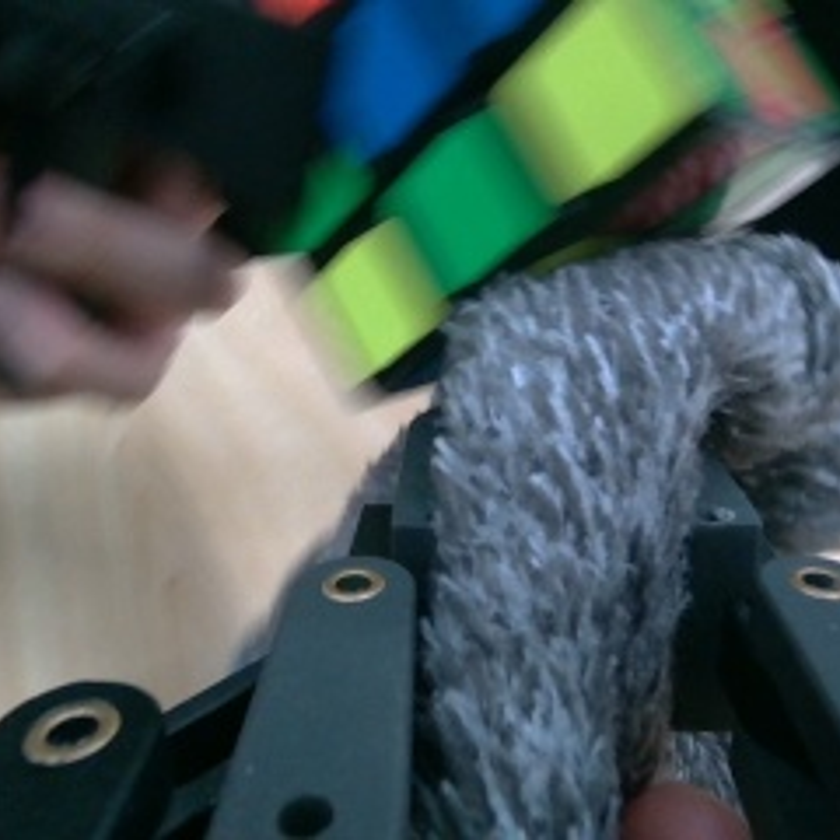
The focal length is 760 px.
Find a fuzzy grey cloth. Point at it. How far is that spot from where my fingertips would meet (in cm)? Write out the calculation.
Where the fingertips would meet: pixel (541, 464), depth ~ 11.2 cm
Fuzzy grey cloth: pixel (677, 344), depth ~ 8.0 cm
Ahead = object depth - fingertip depth = 8.0 - 11.2 = -3.2 cm
Right of the fingertips ~ 1.2 cm
Down from the fingertips ~ -1.4 cm
Total distance = sqrt(ahead**2 + right**2 + down**2) = sqrt((-3.2)**2 + 1.2**2 + (-1.4)**2) = 3.7 cm
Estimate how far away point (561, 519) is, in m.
0.073
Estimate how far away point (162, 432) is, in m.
0.323
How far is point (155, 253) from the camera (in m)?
0.169
